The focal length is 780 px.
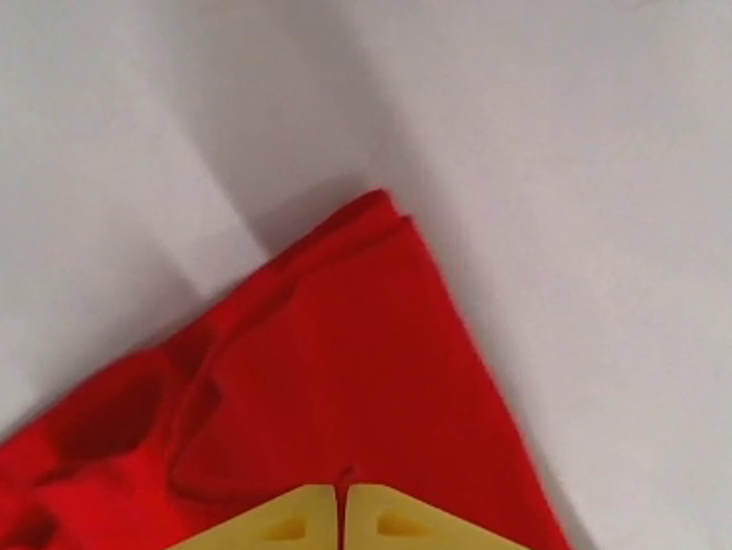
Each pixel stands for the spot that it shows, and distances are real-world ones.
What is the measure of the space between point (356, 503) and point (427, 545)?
0.012 metres

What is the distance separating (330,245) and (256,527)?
100 millimetres

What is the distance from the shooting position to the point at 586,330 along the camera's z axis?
213 mm

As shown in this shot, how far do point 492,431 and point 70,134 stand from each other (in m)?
0.126

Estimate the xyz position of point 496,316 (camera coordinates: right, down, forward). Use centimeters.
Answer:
(3.3, 1.0, 20.1)

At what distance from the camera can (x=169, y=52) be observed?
153mm

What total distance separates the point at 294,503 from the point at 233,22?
10.5 cm

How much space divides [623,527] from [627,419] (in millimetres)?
36

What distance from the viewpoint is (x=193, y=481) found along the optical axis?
0.178 meters

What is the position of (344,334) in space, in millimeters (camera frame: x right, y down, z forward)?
(-5, 14, 185)

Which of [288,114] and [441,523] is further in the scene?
[288,114]

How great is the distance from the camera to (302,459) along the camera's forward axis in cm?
18.6

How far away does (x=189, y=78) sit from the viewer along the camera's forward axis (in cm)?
15.6

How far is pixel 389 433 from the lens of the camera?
194mm

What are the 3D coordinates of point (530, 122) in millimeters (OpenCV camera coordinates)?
(40, -37, 189)

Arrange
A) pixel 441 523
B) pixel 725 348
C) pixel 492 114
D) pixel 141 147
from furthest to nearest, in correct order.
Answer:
pixel 725 348, pixel 492 114, pixel 141 147, pixel 441 523

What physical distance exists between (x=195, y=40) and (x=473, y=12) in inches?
2.50

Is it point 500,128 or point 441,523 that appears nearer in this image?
point 441,523

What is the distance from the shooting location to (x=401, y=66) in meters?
0.172

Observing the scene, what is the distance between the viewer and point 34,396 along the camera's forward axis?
16.2 centimetres

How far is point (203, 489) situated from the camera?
0.179 meters

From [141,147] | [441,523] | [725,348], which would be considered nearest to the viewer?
[441,523]
